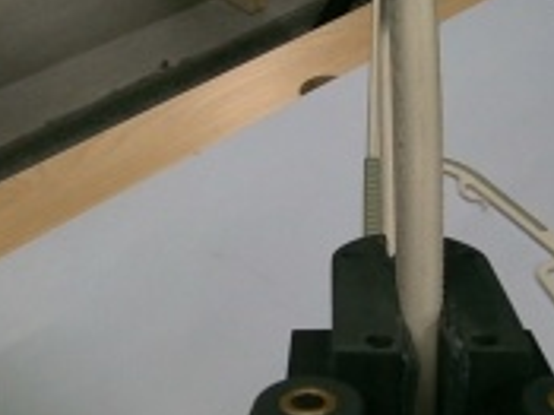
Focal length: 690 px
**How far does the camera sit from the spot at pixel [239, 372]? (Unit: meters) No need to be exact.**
0.39 meters

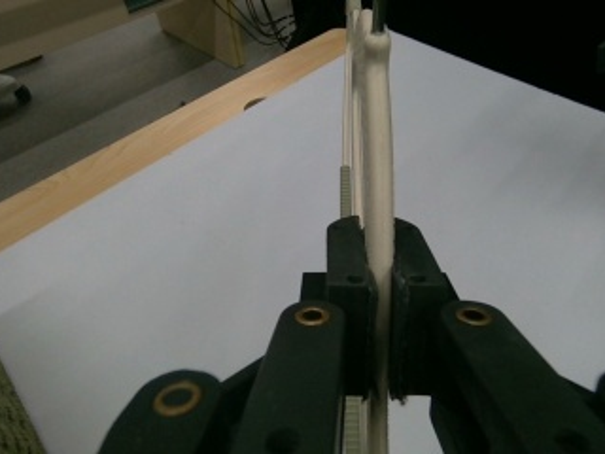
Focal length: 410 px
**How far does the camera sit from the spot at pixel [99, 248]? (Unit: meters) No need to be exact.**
0.38 meters

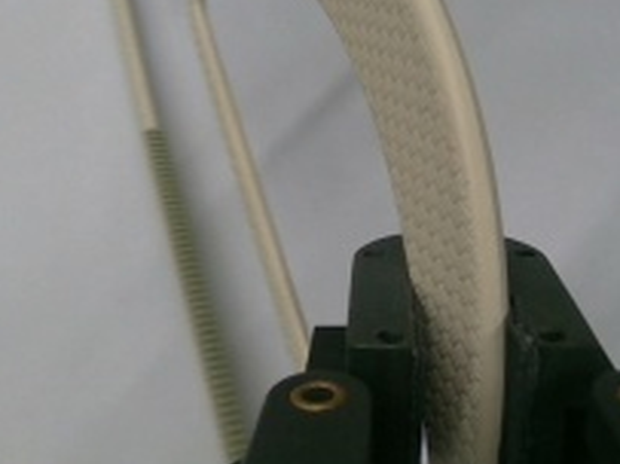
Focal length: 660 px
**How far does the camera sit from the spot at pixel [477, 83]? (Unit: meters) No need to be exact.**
0.21 meters

